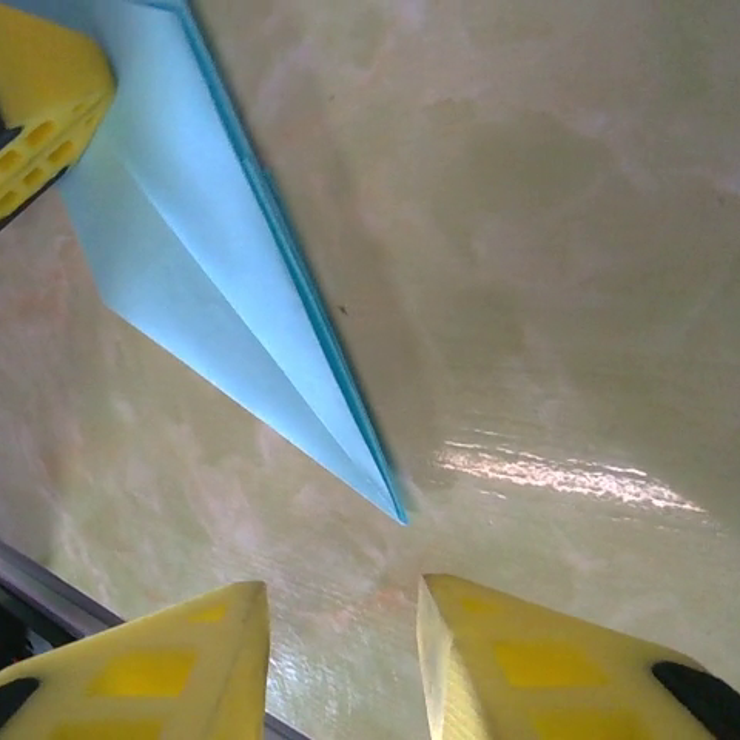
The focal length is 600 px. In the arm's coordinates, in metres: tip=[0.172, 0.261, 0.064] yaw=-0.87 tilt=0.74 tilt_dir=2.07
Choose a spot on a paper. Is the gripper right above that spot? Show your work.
Paper: pixel (188, 242)
Where the gripper would land: (502, 481)
Error right in the image ≈ -0.099 m
Error up in the image ≈ 0.048 m
Image right, in the arm's axes = (cos(yaw), sin(yaw)) = (cos(-0.87), sin(-0.87)) = (0.645, -0.764)
Image up, in the arm's axes = (-sin(yaw), cos(yaw)) = (0.764, 0.645)
Move = error right × image right + error up × image up = -0.099 × (0.645, -0.764) + 0.048 × (0.764, 0.645) = (-0.027, 0.107) m
Goal = tip + move = (0.172, 0.261) + (-0.027, 0.107) = (0.145, 0.368) m
Length of the move = √((-0.027)² + 0.107²) = 0.110 m
Lined up (within 0.02 m)? 0.110 ≥ 0.02, so no
